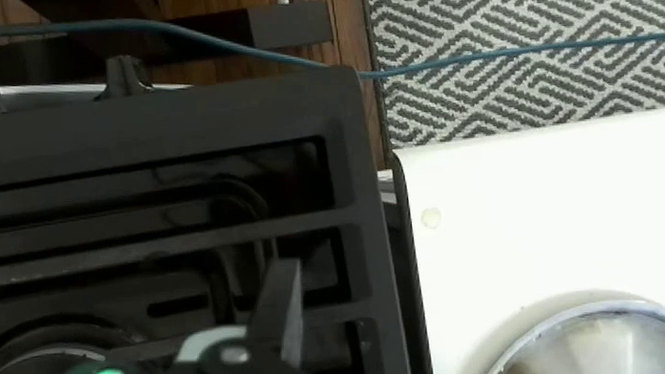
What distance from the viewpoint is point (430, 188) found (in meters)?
0.417

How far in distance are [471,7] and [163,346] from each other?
1.162m

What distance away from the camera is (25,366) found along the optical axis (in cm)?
38.8

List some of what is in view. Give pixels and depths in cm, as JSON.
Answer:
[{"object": "metal lid", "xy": [583, 372], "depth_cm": 42.2}]

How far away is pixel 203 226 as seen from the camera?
387 millimetres

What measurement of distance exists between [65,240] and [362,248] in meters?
0.162

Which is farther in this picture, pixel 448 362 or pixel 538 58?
pixel 538 58

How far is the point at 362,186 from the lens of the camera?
37.8 centimetres

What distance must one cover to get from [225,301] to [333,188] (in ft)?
0.333

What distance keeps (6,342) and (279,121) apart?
0.201 meters

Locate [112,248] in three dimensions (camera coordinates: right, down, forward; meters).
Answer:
(-0.117, 0.033, 0.377)

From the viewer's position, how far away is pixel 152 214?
38.9 cm

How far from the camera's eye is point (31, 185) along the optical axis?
1.210 feet

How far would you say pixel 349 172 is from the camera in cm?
37.8

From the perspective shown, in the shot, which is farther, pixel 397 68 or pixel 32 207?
pixel 397 68

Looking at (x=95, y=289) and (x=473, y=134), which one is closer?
(x=95, y=289)

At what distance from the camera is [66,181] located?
0.378 metres

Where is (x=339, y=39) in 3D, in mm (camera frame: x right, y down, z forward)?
(14, -284, 1360)
